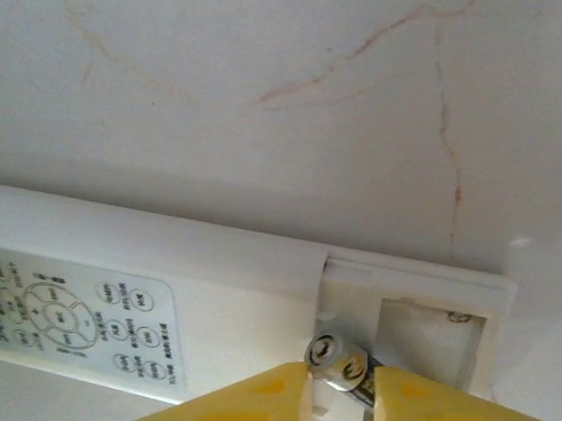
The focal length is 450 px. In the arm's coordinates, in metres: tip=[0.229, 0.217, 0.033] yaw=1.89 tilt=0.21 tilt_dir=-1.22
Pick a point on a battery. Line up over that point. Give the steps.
Battery: pixel (338, 362)
Where the gripper would land: (344, 386)
Error right in the image ≈ 0.000 m
Error up in the image ≈ 0.009 m
Image right, in the arm's axes = (cos(yaw), sin(yaw)) = (cos(1.89), sin(1.89)) = (-0.314, 0.949)
Image up, in the arm's axes = (-sin(yaw), cos(yaw)) = (-0.949, -0.314)
Move = error right × image right + error up × image up = 0.000 × (-0.314, 0.949) + 0.009 × (-0.949, -0.314) = (-0.009, -0.003) m
New position = tip + move = (0.229, 0.217) + (-0.009, -0.003) = (0.220, 0.214) m
Distance to move = √((-0.009)² + (-0.003)²) = 0.009 m
Lined up to begin with (within 0.02 m)? 0.009 < 0.02, so yes
